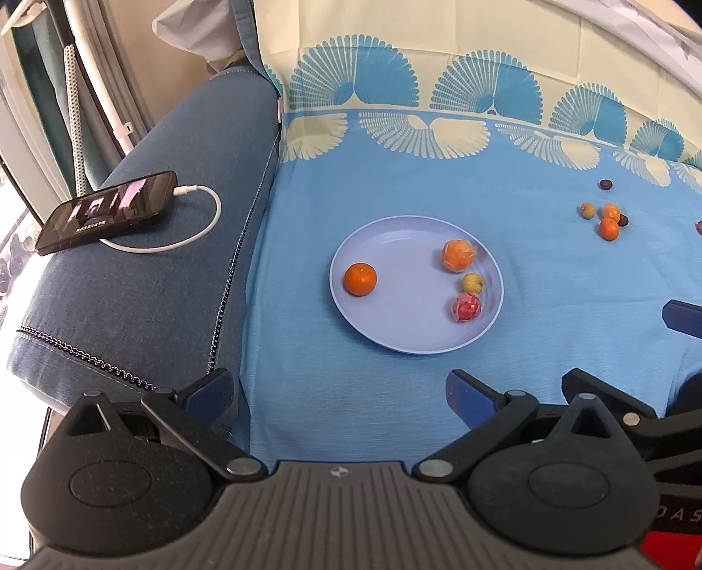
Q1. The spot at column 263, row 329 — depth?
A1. 34.9 cm

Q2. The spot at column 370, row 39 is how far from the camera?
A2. 50.1 cm

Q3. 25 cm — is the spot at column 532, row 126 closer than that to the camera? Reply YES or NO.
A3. NO

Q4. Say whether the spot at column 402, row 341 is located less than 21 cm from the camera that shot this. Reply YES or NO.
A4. NO

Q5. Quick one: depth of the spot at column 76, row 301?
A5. 19.8 cm

